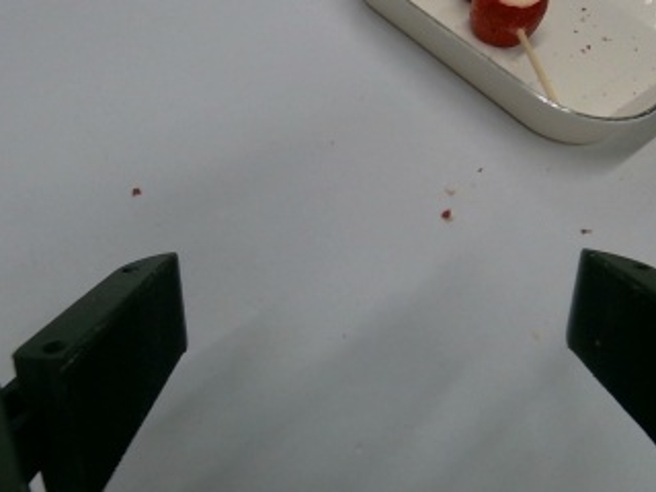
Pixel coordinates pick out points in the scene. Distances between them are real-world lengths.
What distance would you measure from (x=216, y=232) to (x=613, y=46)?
0.643 ft

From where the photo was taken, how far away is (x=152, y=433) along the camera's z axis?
0.11 m

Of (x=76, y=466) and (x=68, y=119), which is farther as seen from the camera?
(x=68, y=119)

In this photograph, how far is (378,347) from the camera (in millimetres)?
122

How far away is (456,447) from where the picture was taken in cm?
11.0

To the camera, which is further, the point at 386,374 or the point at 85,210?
the point at 85,210

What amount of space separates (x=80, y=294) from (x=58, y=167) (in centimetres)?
5.0

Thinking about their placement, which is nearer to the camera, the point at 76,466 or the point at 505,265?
the point at 76,466

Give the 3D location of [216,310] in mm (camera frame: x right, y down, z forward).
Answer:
(-31, 18, 124)

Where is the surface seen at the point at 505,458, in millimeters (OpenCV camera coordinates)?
(44, 53, 110)

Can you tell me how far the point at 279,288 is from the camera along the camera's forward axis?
13.0 cm

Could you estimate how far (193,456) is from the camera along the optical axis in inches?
4.14

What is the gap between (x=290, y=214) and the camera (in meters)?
0.14

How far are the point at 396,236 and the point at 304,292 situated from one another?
0.04 meters

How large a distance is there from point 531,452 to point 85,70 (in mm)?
198

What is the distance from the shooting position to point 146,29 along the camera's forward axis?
187 millimetres

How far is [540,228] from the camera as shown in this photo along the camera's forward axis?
5.80 inches

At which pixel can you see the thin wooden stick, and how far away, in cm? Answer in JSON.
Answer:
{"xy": [538, 66], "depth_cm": 18.7}
